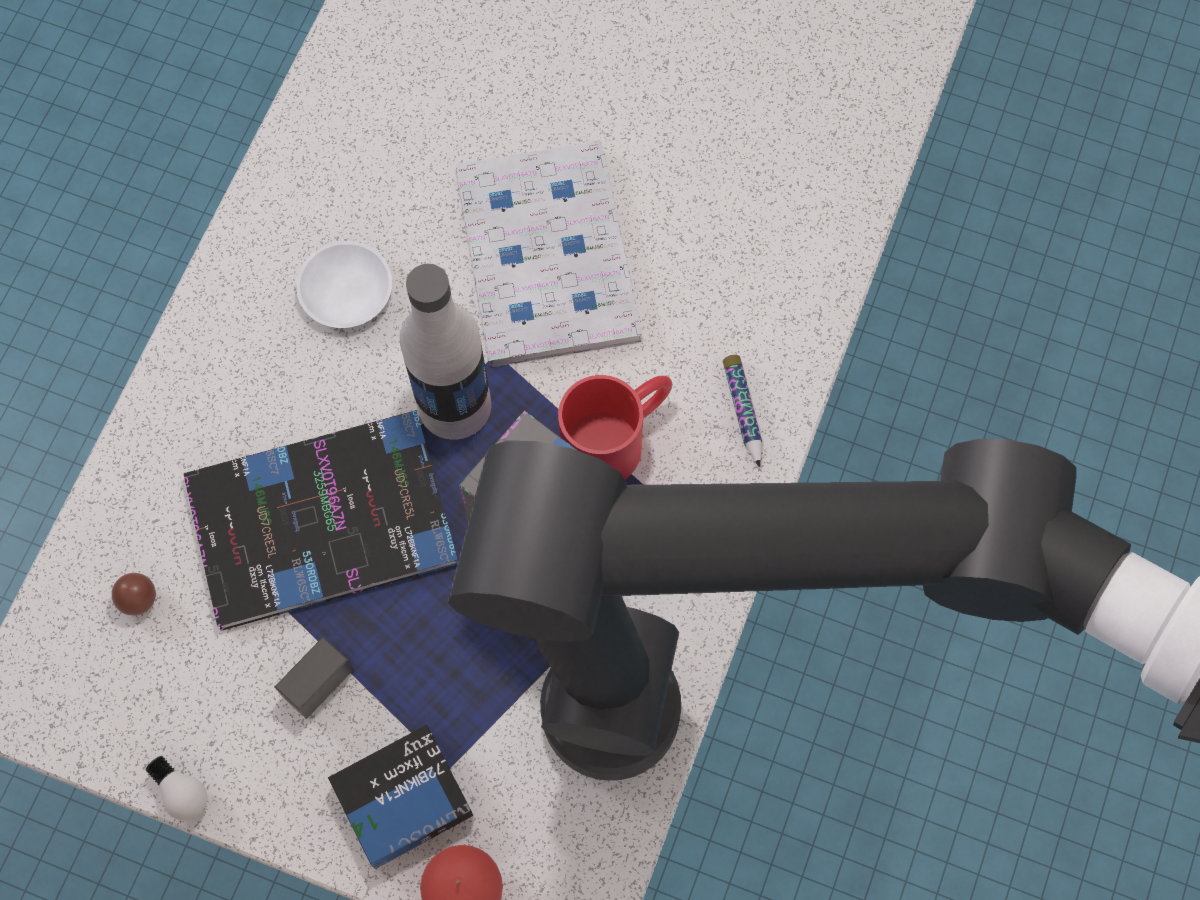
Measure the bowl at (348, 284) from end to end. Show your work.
Actual size ≈ 7.9 cm
Edges: (296, 284), (391, 284)
Apparent size = 391 − 296 = 95 px
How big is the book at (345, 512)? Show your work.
Actual size ≈ 19.2 cm
Edges: (201, 552), (437, 487)
Apparent size = √((437 − 201)² + (552 − 487)²) = 245 px
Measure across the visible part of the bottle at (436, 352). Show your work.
Actual size ≈ 5.8 cm
Edges: (404, 358), (481, 344)
Apparent size = √((481 − 404)² + (358 − 344)²) = 78 px
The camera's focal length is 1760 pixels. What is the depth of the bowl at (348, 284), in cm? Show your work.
Distance = focal length × actual size ÷ apparent size = 1760 × 7.9 ÷ 95 = 146.4 cm
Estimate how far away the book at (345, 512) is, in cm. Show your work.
Distance = focal length × actual size ÷ apparent size = 1760 × 19.2 ÷ 245 = 137.9 cm
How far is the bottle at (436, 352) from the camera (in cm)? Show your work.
Distance = focal length × actual size ÷ apparent size = 1760 × 5.8 ÷ 78 = 130.9 cm
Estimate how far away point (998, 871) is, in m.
2.046
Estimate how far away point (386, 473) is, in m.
1.412
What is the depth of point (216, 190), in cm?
235.9
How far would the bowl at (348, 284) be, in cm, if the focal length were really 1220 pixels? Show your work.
Distance = focal length × actual size ÷ apparent size = 1220 × 7.9 ÷ 95 = 101.5 cm
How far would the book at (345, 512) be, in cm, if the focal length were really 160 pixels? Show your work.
Distance = focal length × actual size ÷ apparent size = 160 × 19.2 ÷ 245 = 12.5 cm
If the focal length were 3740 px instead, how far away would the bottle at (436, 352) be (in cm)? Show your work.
Distance = focal length × actual size ÷ apparent size = 3740 × 5.8 ÷ 78 = 278.1 cm
